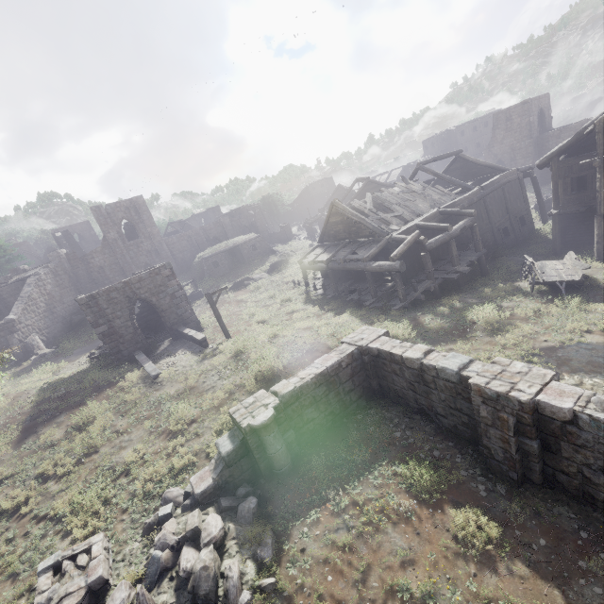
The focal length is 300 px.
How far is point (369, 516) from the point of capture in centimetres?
718

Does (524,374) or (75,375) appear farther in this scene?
(75,375)

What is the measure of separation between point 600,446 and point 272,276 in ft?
95.7

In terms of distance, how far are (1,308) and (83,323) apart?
11964 mm

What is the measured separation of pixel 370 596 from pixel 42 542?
9128 mm

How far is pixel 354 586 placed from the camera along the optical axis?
5988mm

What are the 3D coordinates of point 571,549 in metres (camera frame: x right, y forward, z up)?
(5.11, 5.73, -4.70)

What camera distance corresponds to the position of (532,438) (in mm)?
6445

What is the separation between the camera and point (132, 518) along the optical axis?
875 centimetres

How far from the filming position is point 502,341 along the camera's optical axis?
12.3 metres

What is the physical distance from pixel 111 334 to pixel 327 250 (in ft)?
53.9

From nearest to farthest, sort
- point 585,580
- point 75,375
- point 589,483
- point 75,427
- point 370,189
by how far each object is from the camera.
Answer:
point 585,580
point 589,483
point 75,427
point 75,375
point 370,189

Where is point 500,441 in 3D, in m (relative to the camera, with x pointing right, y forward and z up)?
(4.53, 6.89, -3.17)

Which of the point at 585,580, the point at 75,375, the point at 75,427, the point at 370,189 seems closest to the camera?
the point at 585,580

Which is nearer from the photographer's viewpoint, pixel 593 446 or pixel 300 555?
pixel 593 446

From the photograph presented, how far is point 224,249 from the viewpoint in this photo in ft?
121

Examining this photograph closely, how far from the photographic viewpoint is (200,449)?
35.6 ft

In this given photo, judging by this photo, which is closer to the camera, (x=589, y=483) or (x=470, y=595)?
(x=470, y=595)

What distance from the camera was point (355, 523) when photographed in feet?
23.2

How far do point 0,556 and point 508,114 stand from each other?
5581 cm

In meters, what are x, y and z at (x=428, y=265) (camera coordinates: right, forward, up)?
(7.39, 17.58, 2.11)

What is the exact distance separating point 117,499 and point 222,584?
5117 mm

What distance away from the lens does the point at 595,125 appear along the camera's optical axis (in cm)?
1485
